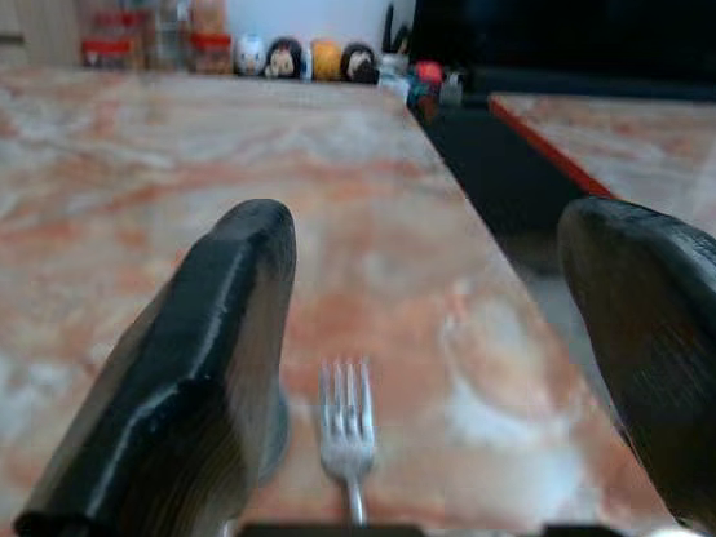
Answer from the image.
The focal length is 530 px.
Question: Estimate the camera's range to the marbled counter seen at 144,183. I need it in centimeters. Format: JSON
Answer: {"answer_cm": 43.5}

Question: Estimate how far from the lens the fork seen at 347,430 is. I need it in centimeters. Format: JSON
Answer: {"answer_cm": 23.0}

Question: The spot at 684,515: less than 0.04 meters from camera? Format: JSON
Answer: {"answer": false}

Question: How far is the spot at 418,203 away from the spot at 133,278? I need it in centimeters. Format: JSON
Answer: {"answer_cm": 23.6}

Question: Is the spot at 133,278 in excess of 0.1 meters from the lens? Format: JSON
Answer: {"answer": true}

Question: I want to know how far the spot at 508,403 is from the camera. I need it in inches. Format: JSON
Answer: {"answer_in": 10.0}

